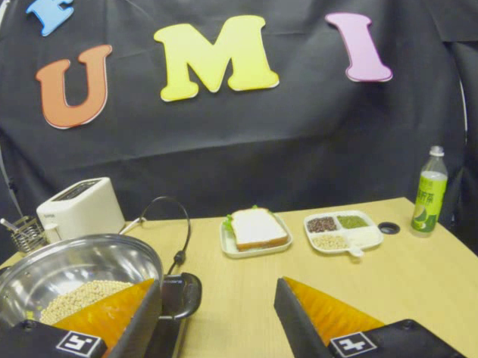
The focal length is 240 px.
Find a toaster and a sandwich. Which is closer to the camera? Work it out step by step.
Toaster: at (78, 213), depth ≈ 45.7 cm
Sandwich: at (256, 228), depth ≈ 51.7 cm
Comparison: 45.7 < 51.7
Closer to the camera: toaster
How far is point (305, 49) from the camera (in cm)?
59.8
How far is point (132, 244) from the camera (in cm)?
32.8
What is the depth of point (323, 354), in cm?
6.3
